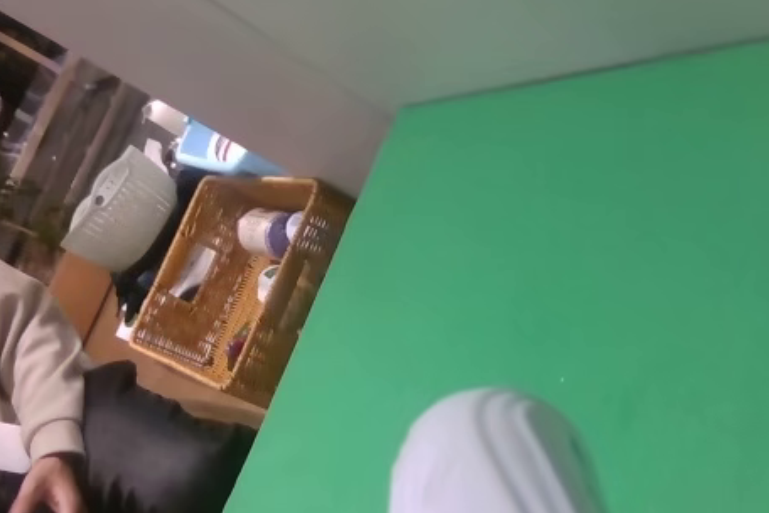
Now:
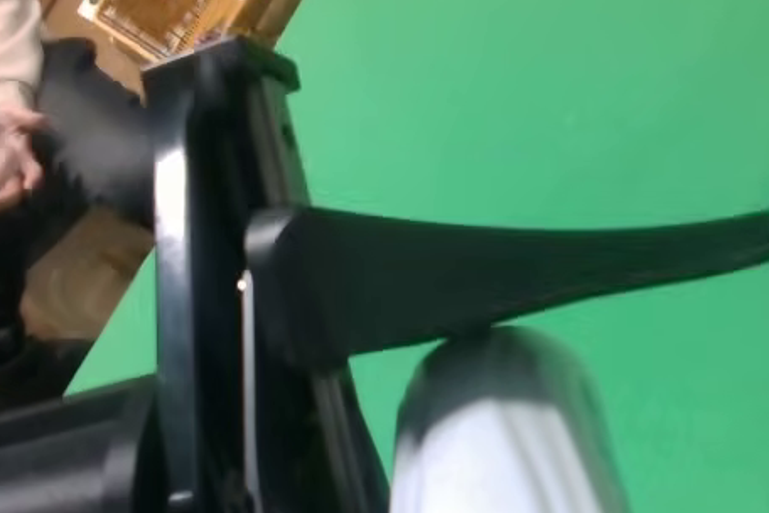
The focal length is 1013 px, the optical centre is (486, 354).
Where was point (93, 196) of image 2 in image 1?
[147, 507]
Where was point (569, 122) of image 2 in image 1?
[563, 381]
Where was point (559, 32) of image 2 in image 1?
[539, 303]
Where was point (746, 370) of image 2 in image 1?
out of view
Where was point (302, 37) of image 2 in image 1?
[316, 340]
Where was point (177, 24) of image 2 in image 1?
[208, 332]
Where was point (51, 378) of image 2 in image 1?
out of view
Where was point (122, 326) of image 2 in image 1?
out of view
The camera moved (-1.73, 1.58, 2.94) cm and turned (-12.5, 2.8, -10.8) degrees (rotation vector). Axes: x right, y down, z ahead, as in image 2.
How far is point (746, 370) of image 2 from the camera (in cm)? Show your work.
Same point in image 1: out of view, so can't triangulate
Estimated depth ≈ 36.0 cm
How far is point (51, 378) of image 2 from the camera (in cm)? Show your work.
Same point in image 1: out of view, so can't triangulate
Estimated depth ≈ 127.9 cm
